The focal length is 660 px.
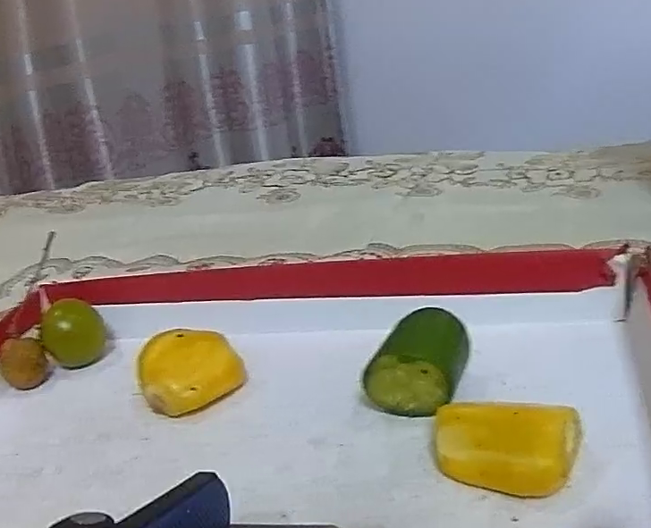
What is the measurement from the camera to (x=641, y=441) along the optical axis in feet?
0.679

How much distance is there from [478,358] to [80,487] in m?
0.173

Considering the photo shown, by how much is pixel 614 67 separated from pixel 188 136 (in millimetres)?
779

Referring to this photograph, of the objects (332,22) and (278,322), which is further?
(332,22)

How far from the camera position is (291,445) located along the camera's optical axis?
24.6 cm

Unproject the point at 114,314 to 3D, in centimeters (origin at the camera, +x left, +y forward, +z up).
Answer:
(11.6, 35.1, -2.5)

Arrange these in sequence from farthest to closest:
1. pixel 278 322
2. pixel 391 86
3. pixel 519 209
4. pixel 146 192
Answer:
pixel 391 86 → pixel 146 192 → pixel 519 209 → pixel 278 322

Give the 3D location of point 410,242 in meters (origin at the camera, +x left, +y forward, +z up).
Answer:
(-0.053, 0.418, 0.014)

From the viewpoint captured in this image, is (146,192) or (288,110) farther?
(288,110)

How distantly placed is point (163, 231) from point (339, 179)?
0.158 meters

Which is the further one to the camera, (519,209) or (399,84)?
(399,84)

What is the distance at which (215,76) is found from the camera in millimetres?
1264

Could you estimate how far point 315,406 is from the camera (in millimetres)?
267

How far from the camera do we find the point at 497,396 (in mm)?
250

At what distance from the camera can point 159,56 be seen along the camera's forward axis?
3.728 ft

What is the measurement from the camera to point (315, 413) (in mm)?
262

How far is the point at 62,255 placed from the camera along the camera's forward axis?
52.1cm

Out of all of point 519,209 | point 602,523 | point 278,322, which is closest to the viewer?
point 602,523

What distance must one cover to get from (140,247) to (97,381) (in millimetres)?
203

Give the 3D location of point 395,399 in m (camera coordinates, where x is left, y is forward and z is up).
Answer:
(-0.026, 0.244, -0.050)

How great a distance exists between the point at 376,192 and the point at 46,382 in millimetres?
298

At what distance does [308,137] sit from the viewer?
1.442 meters

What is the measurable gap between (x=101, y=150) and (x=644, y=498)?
105.1 centimetres
